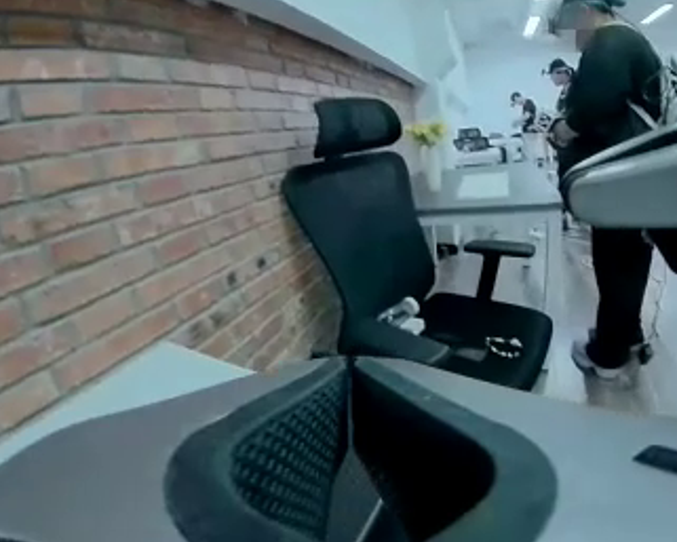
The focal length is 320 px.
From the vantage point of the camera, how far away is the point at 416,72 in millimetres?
1833

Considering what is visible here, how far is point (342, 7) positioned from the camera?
88.2cm

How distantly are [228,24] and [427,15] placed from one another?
2.063m

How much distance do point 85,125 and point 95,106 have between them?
4.0 centimetres

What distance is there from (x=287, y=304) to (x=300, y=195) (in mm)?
321

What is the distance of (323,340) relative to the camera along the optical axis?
3.671 feet

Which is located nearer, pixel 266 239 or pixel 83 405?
pixel 83 405

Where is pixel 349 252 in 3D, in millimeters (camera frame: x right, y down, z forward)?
(32, -56, 962)

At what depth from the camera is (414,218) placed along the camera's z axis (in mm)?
1144

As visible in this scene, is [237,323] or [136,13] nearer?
[136,13]

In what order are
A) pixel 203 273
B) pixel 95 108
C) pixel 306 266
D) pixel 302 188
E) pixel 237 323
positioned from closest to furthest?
1. pixel 95 108
2. pixel 203 273
3. pixel 237 323
4. pixel 302 188
5. pixel 306 266

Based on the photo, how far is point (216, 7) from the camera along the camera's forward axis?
594 mm

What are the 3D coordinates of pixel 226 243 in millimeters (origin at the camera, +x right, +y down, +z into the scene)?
(-261, -58, 723)

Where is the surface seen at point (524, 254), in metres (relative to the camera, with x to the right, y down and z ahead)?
(0.598, -0.035, 0.944)

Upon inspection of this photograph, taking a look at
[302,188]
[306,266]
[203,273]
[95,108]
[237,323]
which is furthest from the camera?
[306,266]

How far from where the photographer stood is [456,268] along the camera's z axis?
2.464 metres

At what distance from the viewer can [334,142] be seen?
2.810 ft

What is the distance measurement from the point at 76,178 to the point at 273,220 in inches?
19.94

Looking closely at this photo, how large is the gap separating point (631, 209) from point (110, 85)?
0.702m

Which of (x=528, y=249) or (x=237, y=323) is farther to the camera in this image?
(x=528, y=249)

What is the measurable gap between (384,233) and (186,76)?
29.49 inches

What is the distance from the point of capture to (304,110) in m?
0.974

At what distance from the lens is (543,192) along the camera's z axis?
1094 millimetres
